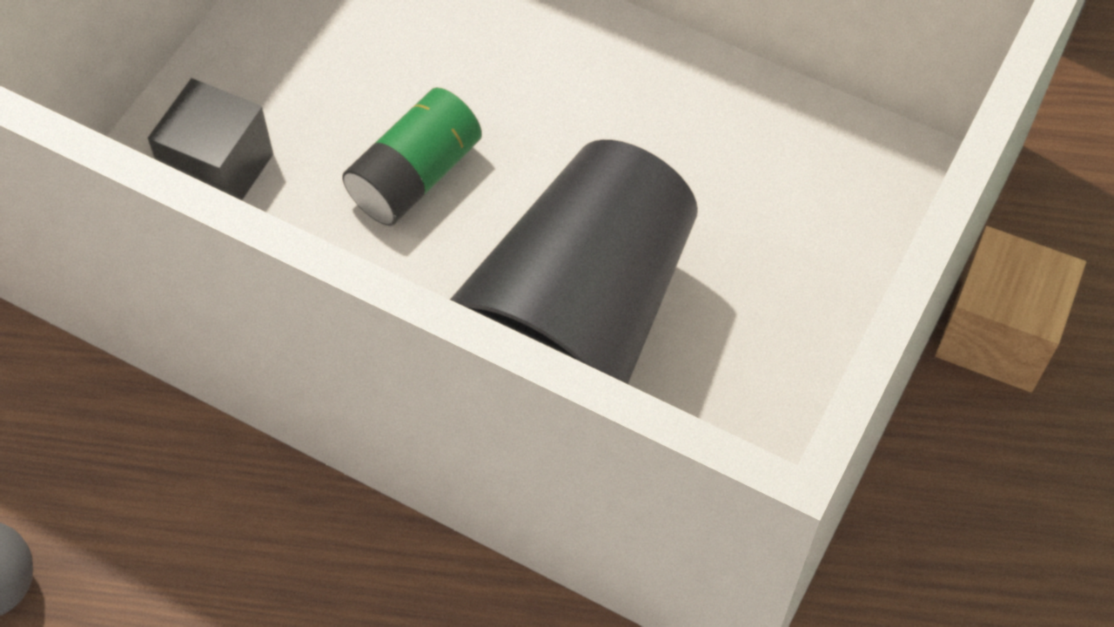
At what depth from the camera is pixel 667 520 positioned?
0.576 m

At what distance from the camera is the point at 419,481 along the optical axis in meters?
0.670

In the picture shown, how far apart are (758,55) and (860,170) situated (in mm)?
81

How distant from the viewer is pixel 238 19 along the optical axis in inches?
32.59

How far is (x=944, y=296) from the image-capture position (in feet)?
2.277

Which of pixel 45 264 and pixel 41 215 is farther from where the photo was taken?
pixel 45 264

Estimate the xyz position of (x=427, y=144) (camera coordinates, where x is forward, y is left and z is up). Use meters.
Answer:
(0.753, 0.059, 0.077)

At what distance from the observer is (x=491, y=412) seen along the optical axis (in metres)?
0.577

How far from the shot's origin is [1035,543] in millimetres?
695

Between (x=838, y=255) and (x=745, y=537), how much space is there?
0.783ft

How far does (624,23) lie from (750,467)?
35.9cm

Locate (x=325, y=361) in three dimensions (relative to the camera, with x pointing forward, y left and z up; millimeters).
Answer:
(617, 86, -18)

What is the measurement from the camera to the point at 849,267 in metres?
0.758

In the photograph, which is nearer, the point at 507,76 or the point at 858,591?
the point at 858,591

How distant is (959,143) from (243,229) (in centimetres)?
37.7

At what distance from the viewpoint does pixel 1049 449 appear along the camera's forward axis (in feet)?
2.350

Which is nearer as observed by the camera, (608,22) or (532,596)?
(532,596)
